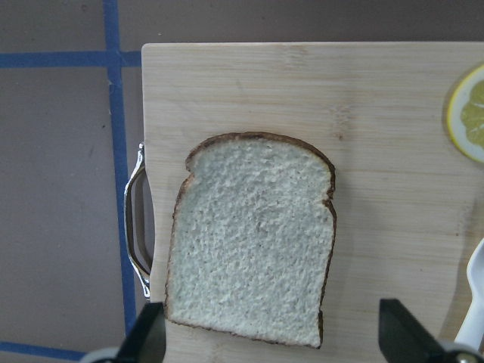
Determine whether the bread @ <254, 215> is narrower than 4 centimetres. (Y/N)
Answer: N
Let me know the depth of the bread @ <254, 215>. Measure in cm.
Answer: around 21.2 centimetres
